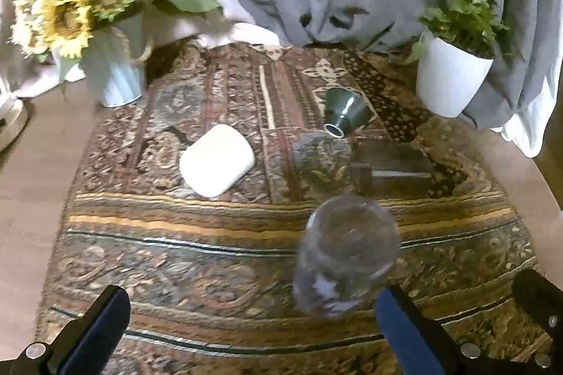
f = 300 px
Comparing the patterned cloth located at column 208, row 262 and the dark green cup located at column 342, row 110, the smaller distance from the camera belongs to the patterned cloth.
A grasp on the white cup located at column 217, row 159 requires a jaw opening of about 8.5 cm.
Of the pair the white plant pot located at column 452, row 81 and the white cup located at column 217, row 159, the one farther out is the white plant pot.
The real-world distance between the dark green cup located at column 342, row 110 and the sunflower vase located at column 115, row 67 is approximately 36.4 cm.
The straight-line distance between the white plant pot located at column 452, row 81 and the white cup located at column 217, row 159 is 42.9 cm.
